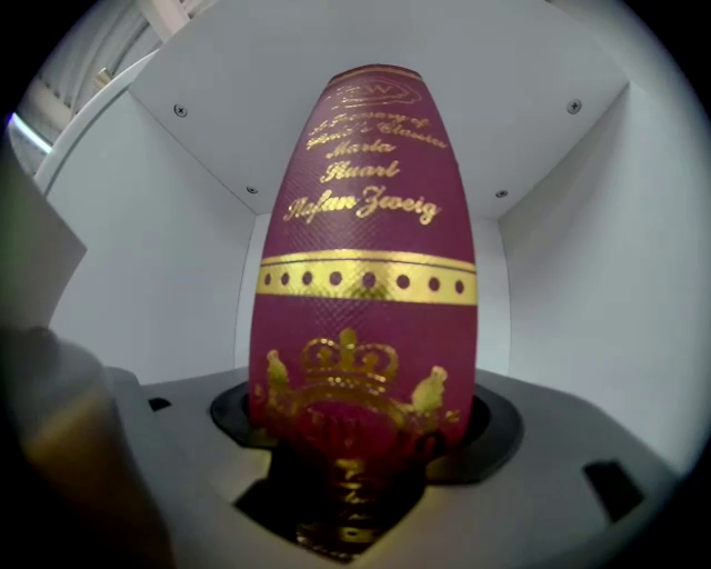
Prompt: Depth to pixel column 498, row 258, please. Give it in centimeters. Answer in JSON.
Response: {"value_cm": 18.1}

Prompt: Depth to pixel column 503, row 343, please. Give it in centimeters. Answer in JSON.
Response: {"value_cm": 16.7}

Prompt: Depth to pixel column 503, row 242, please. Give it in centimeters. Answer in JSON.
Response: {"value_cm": 17.9}

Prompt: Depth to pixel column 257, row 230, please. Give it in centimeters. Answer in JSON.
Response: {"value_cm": 21.6}

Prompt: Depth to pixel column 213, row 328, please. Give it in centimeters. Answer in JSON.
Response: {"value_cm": 16.9}

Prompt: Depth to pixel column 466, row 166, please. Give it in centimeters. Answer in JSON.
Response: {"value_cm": 12.6}

